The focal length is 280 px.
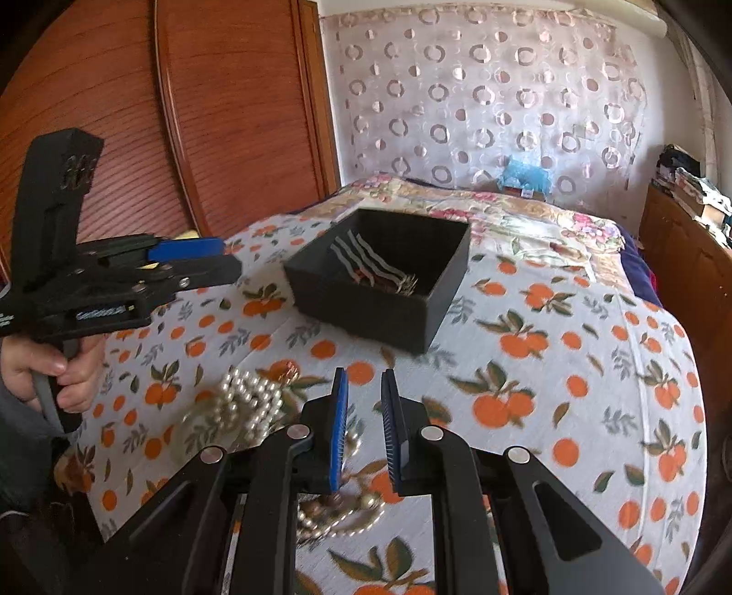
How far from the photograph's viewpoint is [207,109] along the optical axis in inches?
26.55

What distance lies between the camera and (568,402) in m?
0.155

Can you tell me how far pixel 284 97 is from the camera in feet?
3.095

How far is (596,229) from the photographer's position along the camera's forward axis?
904mm

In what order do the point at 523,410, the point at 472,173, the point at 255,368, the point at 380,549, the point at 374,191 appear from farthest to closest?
1. the point at 472,173
2. the point at 374,191
3. the point at 255,368
4. the point at 523,410
5. the point at 380,549

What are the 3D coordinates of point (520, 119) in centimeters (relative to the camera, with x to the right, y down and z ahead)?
(104.2, -126.5, 135.5)

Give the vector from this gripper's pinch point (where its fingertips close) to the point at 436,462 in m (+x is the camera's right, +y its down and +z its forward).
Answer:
(0.019, 0.006, -0.062)

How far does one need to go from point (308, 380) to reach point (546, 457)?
0.582 ft

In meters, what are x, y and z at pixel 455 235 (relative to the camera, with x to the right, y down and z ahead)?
(0.088, -0.071, 0.259)

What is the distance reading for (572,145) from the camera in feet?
4.088

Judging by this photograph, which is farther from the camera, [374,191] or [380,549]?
[374,191]

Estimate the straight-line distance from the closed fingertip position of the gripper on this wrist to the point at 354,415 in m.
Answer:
0.061

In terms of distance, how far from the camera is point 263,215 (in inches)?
42.69

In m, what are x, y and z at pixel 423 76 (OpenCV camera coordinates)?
(0.411, -1.625, 1.441)

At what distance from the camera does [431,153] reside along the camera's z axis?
1823mm

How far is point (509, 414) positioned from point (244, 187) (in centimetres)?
111.6

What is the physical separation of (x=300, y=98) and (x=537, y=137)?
1.519 m

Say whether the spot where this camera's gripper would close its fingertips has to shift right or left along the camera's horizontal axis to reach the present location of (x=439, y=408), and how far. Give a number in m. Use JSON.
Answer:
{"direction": "right", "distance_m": 0.049}

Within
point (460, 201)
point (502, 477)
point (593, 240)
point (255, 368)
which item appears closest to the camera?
point (502, 477)

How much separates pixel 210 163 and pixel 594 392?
1.112 meters

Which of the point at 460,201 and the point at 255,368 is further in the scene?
the point at 460,201

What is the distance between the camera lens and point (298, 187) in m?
1.217

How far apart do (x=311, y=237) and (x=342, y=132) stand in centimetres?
211.9

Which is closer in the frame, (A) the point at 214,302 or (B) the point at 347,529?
(B) the point at 347,529

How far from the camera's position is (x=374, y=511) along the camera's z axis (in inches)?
4.96

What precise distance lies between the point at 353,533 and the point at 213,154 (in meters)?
1.077

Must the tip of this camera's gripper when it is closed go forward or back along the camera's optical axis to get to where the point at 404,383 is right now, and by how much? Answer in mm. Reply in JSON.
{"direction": "forward", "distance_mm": 65}
